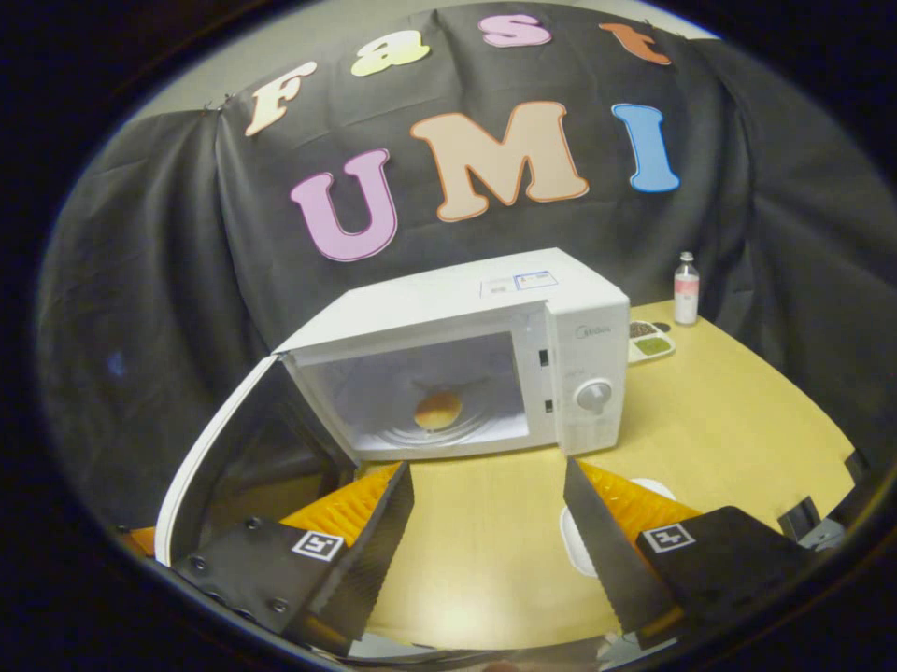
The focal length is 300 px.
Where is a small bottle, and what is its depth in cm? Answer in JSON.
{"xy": [688, 273], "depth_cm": 53.7}
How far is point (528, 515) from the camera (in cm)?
31.2
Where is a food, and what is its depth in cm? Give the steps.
Position in the image: (438, 409)
Edge pixels: (415, 419), (460, 403)
Span in pixels = √((460 − 415)² + (419 − 403)²) = 48 px
Real span ≈ 7.7 cm
Distance = focal length × real span / span in pixels = 300 × 7.7 / 48 = 48.1 cm
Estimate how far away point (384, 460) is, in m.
0.441
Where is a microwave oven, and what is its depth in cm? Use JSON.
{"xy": [521, 360], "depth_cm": 33.2}
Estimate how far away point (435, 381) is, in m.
0.542
